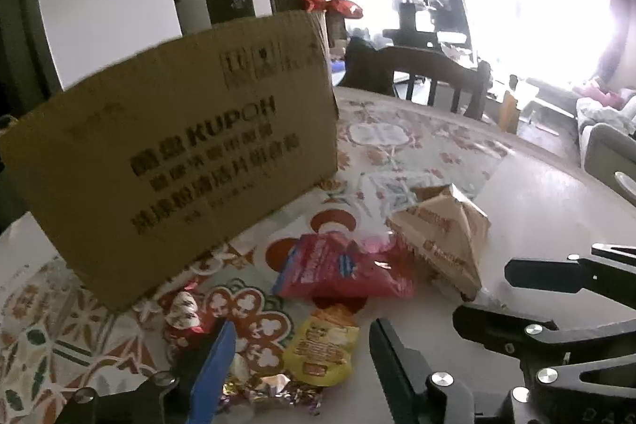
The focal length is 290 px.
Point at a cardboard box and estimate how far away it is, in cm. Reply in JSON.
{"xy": [138, 168], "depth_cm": 14.1}
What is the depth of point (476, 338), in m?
0.113
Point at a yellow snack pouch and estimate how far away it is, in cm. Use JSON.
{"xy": [316, 357], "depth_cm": 12.7}
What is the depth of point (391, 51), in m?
0.528
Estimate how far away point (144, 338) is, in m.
0.165
